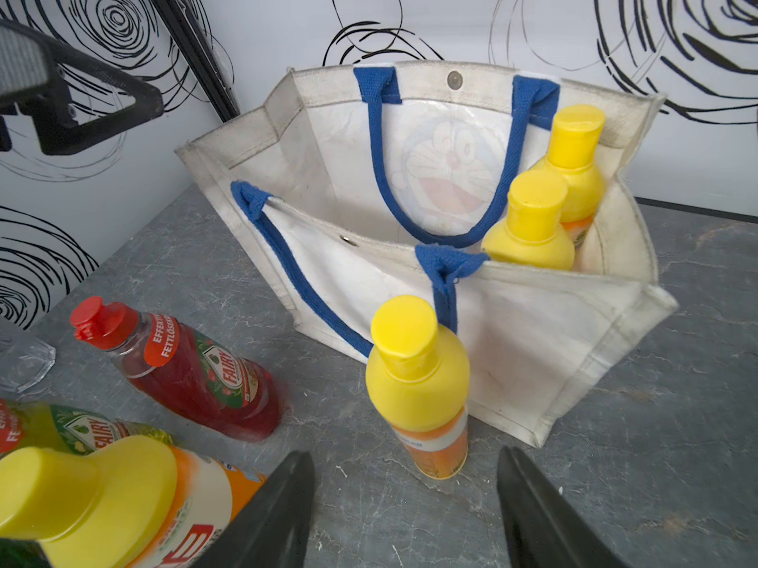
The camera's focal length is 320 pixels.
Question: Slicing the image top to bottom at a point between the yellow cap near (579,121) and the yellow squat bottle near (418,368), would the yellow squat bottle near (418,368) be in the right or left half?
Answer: left

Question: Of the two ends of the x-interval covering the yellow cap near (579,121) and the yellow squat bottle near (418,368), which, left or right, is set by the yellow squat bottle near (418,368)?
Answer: left

